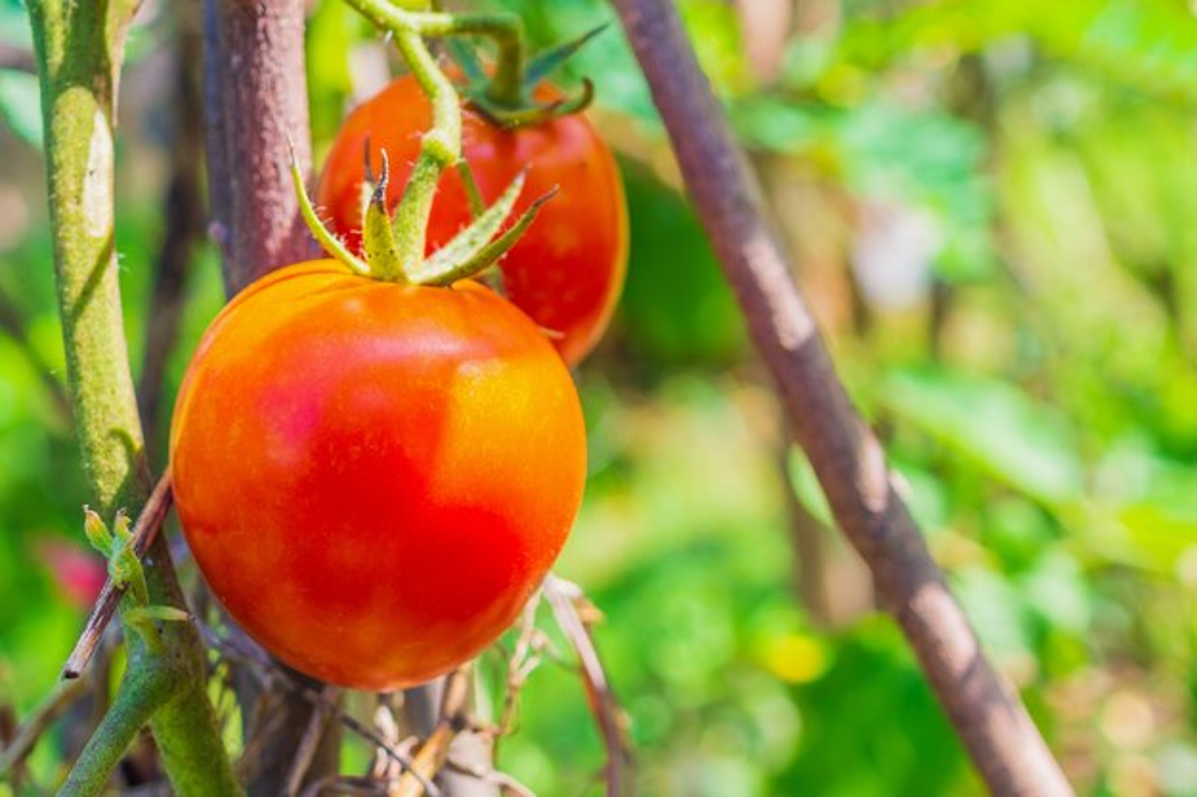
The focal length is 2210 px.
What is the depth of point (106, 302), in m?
0.375
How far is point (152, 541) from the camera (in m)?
0.371
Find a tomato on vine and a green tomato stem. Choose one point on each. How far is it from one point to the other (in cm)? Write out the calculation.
Tomato on vine: pixel (383, 438), depth ≈ 35.1 cm
Green tomato stem: pixel (431, 151), depth ≈ 37.0 cm
Gap across the image ≈ 4.8 cm
Depth gap = 37.0 - 35.1 = 1.9 cm
Straight-line distance = √(gap across the image² + depth gap²) = √(4.8² + 1.9²) = 5.2 cm
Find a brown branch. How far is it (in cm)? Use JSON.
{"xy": [115, 591], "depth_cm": 35.4}
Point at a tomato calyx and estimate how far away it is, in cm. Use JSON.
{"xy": [410, 247], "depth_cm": 37.0}
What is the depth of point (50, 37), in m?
0.378
